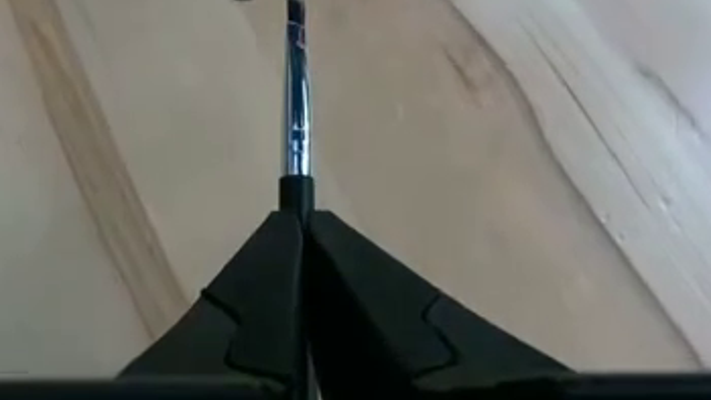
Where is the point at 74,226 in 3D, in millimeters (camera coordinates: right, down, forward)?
(-65, 6, 146)

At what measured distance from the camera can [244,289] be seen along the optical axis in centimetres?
7.7

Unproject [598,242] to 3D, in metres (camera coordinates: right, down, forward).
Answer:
(0.057, 0.010, 0.171)

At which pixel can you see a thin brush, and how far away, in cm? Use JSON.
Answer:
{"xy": [297, 106], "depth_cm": 12.4}

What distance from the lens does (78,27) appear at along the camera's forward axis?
0.16 metres

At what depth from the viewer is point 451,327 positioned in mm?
71

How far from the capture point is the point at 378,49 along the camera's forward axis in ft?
0.58

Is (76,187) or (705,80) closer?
(76,187)

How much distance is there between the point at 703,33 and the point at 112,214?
168 millimetres

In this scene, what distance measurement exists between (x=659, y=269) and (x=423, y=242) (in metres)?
0.06

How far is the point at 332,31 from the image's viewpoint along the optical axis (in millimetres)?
174

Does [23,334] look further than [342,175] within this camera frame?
No

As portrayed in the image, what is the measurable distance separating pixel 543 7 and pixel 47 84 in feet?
0.45

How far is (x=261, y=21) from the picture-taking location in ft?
0.56

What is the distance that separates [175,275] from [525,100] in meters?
0.10

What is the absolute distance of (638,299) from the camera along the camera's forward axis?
0.554ft

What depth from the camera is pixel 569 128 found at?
0.588 ft
